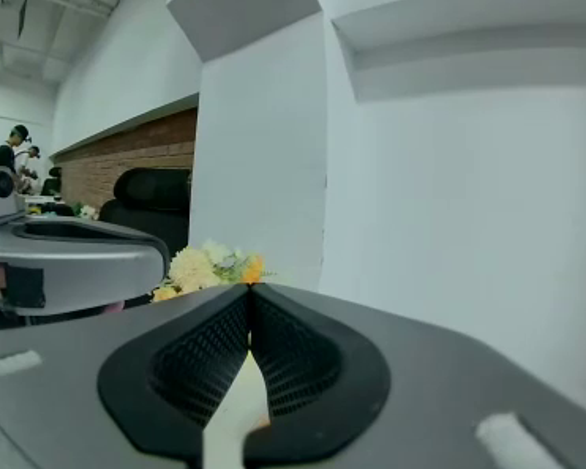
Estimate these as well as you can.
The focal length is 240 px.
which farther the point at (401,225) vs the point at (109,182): the point at (109,182)
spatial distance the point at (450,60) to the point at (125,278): 66.5 centimeters
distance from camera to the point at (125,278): 9.0 centimeters
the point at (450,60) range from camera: 40.5 centimeters
